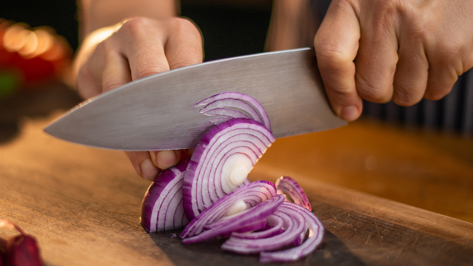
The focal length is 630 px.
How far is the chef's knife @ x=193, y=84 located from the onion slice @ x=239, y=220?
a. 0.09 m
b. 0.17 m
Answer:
a.
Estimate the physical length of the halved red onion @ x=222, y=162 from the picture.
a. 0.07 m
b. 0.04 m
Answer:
a.
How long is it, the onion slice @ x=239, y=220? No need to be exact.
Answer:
0.07 m
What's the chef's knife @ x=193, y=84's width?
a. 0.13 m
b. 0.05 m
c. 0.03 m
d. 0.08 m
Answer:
b.
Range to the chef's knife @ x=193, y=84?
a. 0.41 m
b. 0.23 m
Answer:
a.
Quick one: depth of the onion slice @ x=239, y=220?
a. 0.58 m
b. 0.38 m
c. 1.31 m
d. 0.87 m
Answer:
b.
